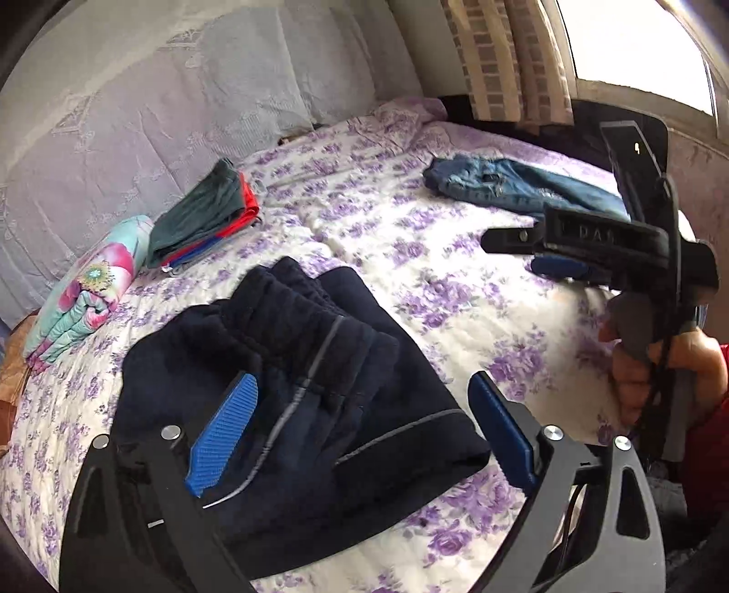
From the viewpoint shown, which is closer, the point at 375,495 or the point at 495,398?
the point at 495,398

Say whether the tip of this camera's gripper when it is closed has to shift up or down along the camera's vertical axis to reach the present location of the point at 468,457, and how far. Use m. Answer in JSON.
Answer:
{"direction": "down", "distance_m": 0.042}

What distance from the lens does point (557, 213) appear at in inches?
4.08

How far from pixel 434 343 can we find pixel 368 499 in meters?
0.120

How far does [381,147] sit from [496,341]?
670 millimetres

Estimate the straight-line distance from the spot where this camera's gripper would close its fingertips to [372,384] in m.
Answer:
0.028

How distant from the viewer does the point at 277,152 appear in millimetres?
677

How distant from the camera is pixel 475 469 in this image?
11.5cm

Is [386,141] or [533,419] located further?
[386,141]

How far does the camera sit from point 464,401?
0.516 ft

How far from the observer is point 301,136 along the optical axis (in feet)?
2.342

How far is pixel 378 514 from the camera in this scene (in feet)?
0.352

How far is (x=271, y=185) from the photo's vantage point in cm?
63.6

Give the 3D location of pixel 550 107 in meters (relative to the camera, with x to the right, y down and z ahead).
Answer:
(0.465, -0.473, 0.452)

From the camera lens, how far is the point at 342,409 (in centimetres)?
14.6

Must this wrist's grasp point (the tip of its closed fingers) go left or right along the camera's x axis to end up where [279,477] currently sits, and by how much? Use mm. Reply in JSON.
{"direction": "left", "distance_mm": 44}

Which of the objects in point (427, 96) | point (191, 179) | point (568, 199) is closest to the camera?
point (568, 199)

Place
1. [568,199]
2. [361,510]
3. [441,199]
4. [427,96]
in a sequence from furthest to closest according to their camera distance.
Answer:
1. [427,96]
2. [441,199]
3. [568,199]
4. [361,510]

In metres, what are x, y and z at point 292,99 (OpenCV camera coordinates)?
(-0.198, -0.571, 0.635)

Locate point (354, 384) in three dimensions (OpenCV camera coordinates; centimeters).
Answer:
(-0.4, 4.7, 15.1)

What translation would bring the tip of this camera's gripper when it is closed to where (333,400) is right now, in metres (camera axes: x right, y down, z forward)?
(-0.015, 0.021, 0.017)

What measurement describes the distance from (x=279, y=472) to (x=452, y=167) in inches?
18.87

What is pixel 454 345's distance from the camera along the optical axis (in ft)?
0.639

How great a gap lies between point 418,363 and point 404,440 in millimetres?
53

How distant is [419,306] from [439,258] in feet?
0.248

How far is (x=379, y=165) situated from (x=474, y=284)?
0.502 meters

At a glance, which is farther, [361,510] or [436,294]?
[436,294]
